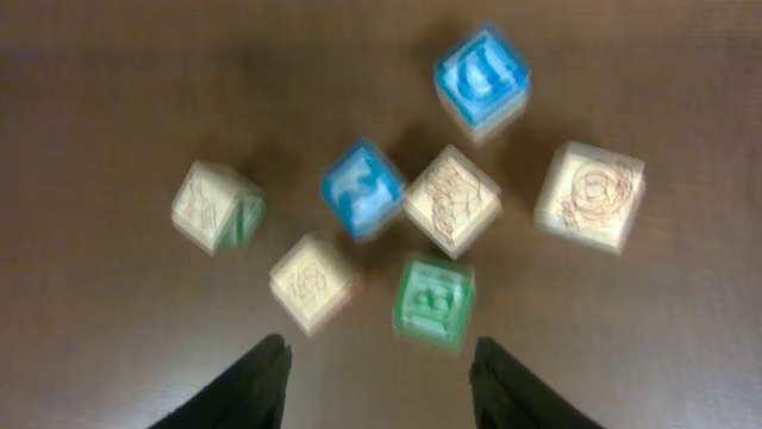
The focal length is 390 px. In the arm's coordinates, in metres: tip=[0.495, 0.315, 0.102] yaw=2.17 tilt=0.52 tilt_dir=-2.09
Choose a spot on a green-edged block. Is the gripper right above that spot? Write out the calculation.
Green-edged block: pixel (435, 299)
Going straight down, the gripper lands at: (421, 299)
Offset right in the picture ≈ 0.006 m
Offset up in the picture ≈ 0.000 m
Picture right, in the arm's axes = (cos(yaw), sin(yaw)) = (cos(2.17), sin(2.17)) = (-0.564, 0.826)
Picture up, in the arm's axes = (-sin(yaw), cos(yaw)) = (-0.826, -0.564)
Move = offset right * picture right + offset up * picture up = 0.006 * (-0.564, 0.826) + 0.000 * (-0.826, -0.564) = (-0.003, 0.005) m
New position = tip + move = (0.495, 0.315) + (-0.003, 0.005) = (0.492, 0.320) m
Distance to move = sqrt((-0.003)^2 + 0.005^2) = 0.006 m
Lined up (within 0.02 m)? 0.006 < 0.02, so yes
